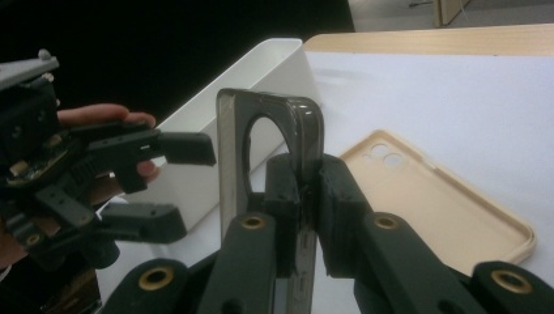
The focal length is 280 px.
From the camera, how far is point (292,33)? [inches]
Around 48.4 inches.

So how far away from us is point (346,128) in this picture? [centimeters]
Roughly 34.3 centimeters from the viewpoint.

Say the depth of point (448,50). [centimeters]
I'd estimate 39.3 centimeters.

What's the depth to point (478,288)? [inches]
2.2 inches.

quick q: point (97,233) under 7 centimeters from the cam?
No

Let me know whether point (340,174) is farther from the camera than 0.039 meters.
Yes

